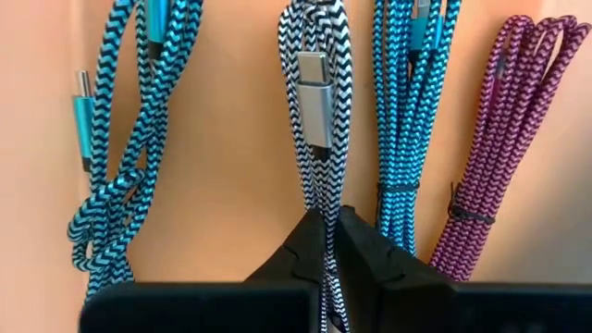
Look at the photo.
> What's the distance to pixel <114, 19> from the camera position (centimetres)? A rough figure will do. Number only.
8
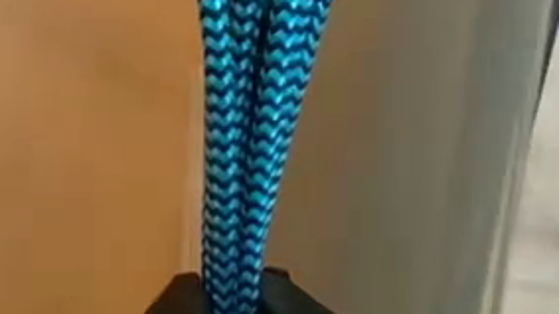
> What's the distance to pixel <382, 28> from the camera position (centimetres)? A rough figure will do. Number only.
16
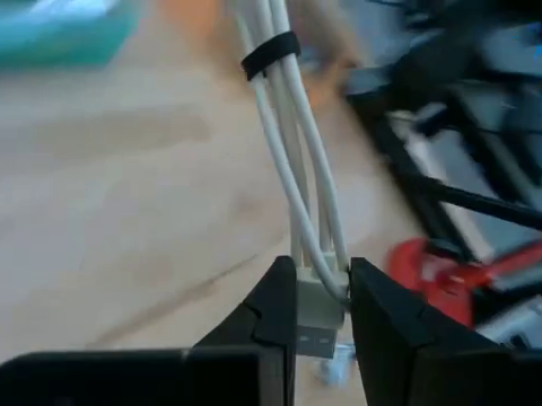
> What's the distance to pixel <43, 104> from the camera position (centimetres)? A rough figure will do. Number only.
33
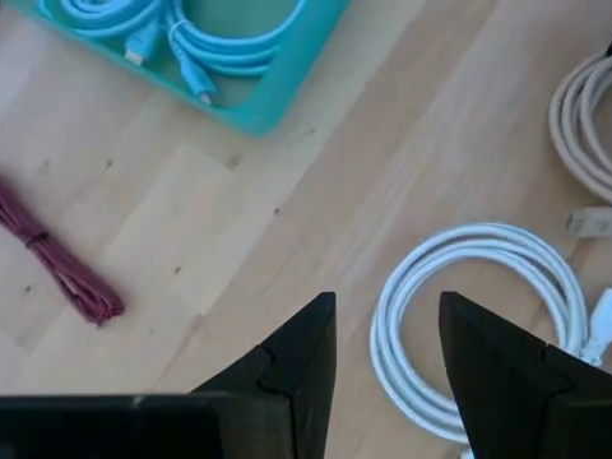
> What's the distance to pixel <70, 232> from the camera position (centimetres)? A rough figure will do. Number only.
33
